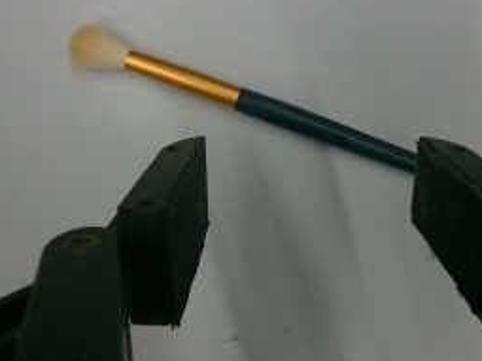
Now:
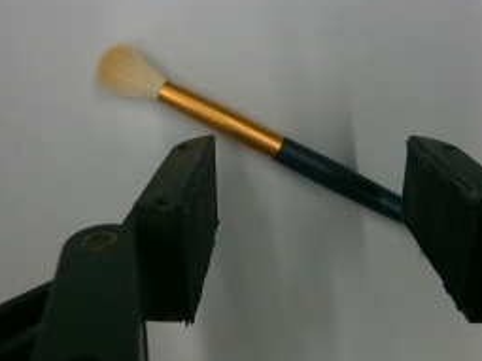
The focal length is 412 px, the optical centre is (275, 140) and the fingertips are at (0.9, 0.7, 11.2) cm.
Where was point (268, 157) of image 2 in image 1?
[230, 107]
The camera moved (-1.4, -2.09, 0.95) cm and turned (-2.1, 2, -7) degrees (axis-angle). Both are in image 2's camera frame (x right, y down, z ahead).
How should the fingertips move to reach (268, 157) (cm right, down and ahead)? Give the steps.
Match in image 1: (230, 107)
Lens distortion: small
With the camera's turn undone = (230, 107) rotated by (2.1, -2, 7) degrees = (221, 85)
Disparity in y = 85 - 157 = -72 px
Pixels from centre = 85 - 140 = -55 px
Depth = (focal length * move down - pixels from centre * move ahead) / disparity = (412 * (-2.09) - (-55) * 0.95) / (-72) = (-861.08 - (-52.25)) / (-72) = -808.83 / (-72) = 11.2 cm
Right of the camera = (x - centre x) * depth / focal length = (268 - 275) * 11.2 / 412 = -0.2 cm
Down from the camera = (y - centre y) * depth / focal length = (157 - 140) * 11.2 / 412 = 0.5 cm
Offset = (right, down, depth) - fingertips = (-0.2, 0.5, 11.2) - (0.9, 0.7, 11.2) = (-1.1, -0.2, 0.0) cm
Would the fingertips close on that exact spot? yes
